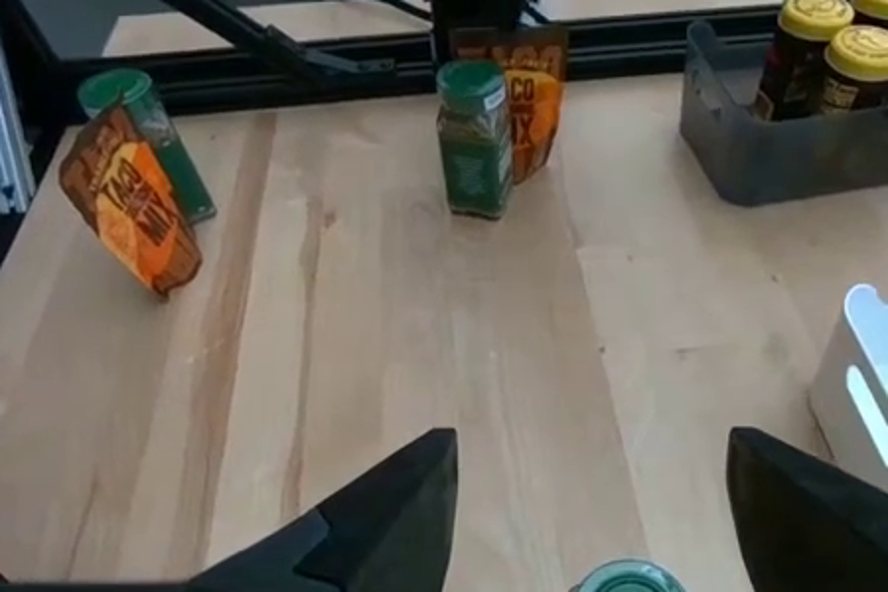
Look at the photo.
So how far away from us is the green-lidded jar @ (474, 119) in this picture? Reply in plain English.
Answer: Estimated at 41.6 cm.
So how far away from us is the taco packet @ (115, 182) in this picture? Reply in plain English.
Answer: Estimated at 39.2 cm.
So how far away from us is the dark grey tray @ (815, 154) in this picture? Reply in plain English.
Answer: Estimated at 45.6 cm.
